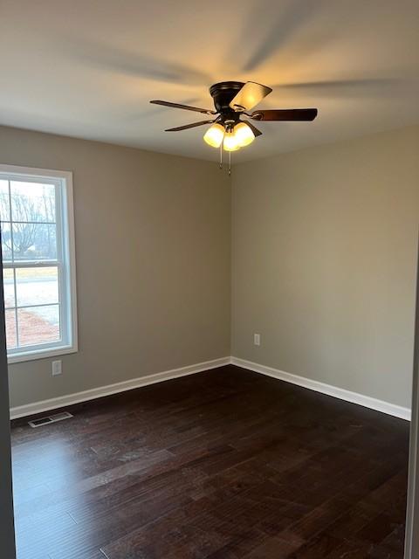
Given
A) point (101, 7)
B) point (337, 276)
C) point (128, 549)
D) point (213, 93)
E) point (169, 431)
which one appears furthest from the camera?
point (337, 276)

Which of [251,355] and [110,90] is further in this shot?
[251,355]

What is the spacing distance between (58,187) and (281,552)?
10.5 ft

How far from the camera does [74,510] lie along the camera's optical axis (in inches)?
89.5

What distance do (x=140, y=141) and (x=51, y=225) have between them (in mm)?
1116

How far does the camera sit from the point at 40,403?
3.59 metres

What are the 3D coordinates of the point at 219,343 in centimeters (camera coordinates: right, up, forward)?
(12, -78, 493)

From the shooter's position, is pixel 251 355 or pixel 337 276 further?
pixel 251 355

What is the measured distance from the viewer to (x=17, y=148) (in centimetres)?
335

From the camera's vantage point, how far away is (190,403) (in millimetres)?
3787

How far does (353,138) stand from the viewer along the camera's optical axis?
3.66m

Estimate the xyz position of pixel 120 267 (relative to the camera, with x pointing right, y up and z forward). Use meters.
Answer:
(-0.88, 0.12, 4.01)

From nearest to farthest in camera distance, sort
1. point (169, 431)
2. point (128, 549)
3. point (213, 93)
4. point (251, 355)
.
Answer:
point (128, 549)
point (213, 93)
point (169, 431)
point (251, 355)

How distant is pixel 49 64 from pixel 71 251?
1.83 m

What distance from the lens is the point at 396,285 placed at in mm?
3457

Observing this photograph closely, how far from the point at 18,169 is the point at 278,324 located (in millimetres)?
2933

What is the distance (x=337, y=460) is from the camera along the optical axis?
279 centimetres

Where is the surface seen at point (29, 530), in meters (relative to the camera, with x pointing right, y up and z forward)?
(-0.94, -1.30, 2.12)

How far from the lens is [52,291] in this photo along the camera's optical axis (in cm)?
369

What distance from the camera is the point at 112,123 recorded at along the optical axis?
10.4 feet

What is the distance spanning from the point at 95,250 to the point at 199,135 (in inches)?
55.8

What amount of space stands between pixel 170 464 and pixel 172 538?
27.6 inches

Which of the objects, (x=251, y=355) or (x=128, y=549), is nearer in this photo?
(x=128, y=549)
